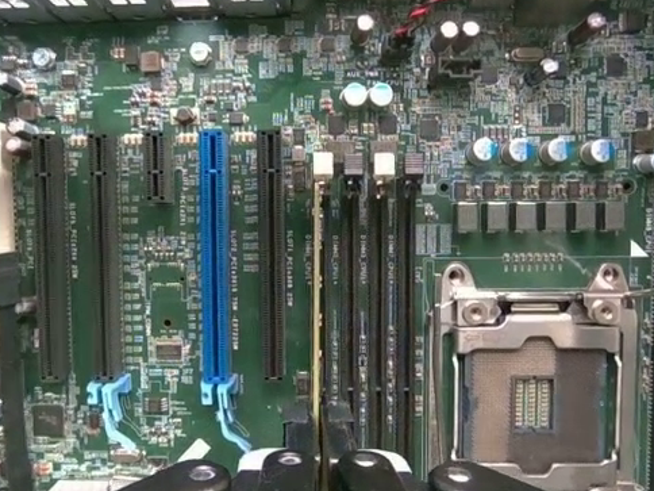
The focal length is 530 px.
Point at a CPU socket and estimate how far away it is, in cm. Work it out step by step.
Pixel: (531, 383)
Edge pixels: (454, 388), (635, 388)
Size in the image = 635 - 454 = 181 px
Actual size: about 6.6 cm
Depth = focal length * actual size / size in the image = 530 * 6.6 / 181 = 19.3 cm
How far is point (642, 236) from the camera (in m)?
0.191
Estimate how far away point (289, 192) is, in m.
0.194
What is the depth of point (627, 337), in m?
0.190
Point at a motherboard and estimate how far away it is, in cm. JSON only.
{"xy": [174, 296], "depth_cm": 19.7}
